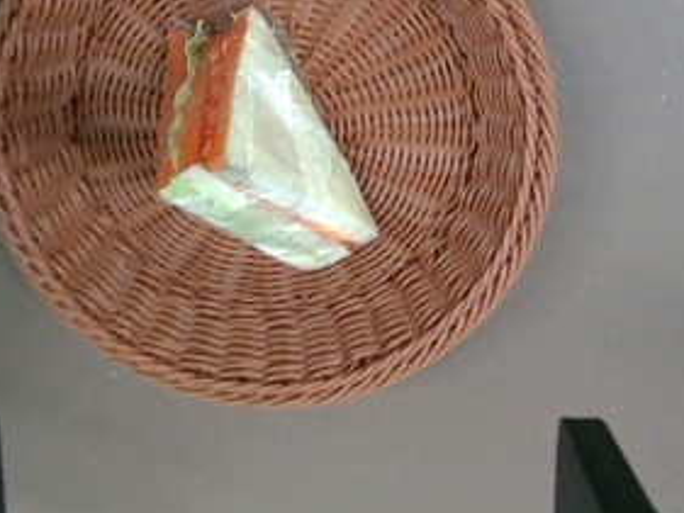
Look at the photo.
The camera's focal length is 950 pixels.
### If the sandwich and the basket located at <412, 30> were each packed in a box cut exactly to size, which box would the basket located at <412, 30> go into, the bigger box or the smaller box?
a: the smaller box b: the bigger box
b

### If held right in front of the wrist camera, which would block less of the view, the basket located at <412, 30> or the sandwich?
a: the basket b: the sandwich
b

